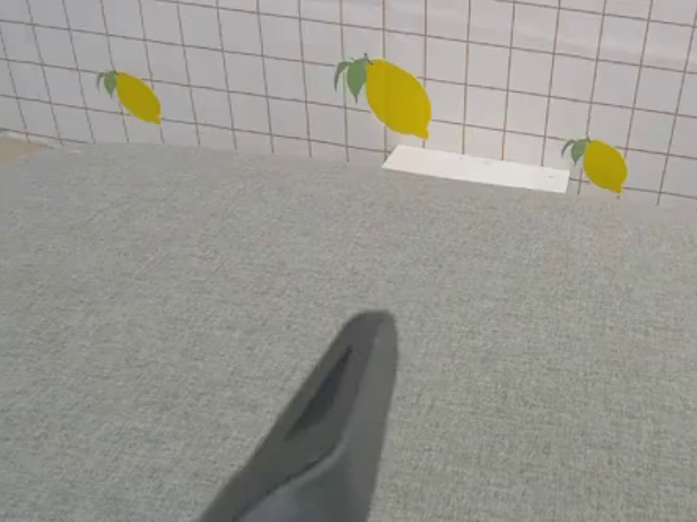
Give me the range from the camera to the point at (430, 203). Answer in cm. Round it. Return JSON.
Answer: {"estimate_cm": 41}
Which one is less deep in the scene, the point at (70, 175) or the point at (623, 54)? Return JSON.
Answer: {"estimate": "point at (70, 175)"}
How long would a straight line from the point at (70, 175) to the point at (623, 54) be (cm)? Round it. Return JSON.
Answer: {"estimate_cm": 61}
